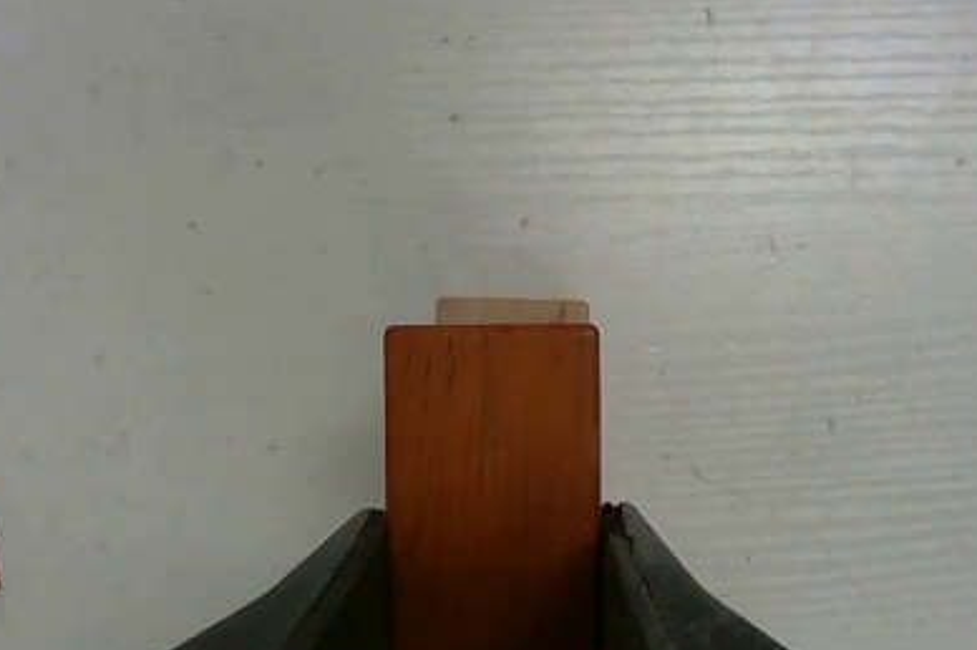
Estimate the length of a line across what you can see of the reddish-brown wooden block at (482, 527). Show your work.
Real size ≈ 2.9 cm
Opposite edges: (389, 527), (598, 527)
Apparent size = 598 - 389 = 209 px
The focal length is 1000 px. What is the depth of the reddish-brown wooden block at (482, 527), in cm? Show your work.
Depth = focal length × real size / apparent size = 1000 × 2.9 / 209 = 13.9 cm
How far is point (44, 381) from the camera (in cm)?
22.7
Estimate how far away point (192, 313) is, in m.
0.23
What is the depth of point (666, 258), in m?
0.22
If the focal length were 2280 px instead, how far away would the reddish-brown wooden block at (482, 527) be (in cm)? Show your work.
Depth = focal length × real size / apparent size = 2280 × 2.9 / 209 = 31.6 cm
